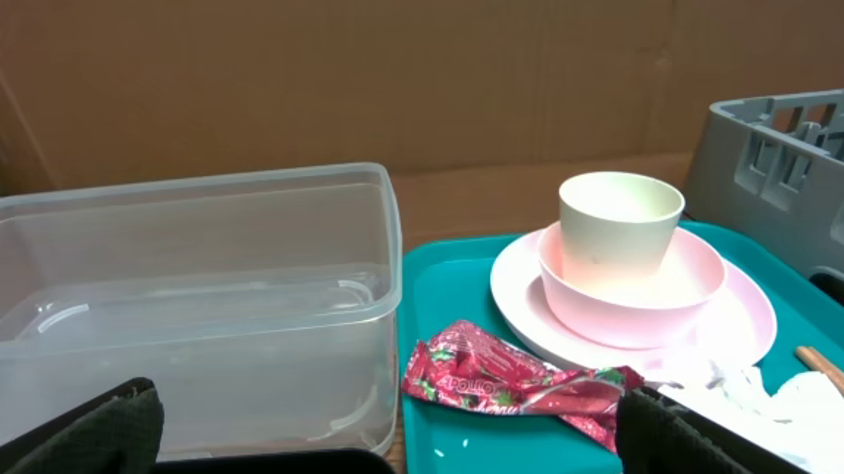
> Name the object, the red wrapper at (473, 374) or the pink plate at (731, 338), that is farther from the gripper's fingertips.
pink plate
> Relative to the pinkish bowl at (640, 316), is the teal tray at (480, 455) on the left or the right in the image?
left
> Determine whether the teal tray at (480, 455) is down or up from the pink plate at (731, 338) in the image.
down
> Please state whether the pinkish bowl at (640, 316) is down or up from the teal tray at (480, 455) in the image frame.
up
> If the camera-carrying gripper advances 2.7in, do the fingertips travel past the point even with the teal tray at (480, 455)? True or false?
false
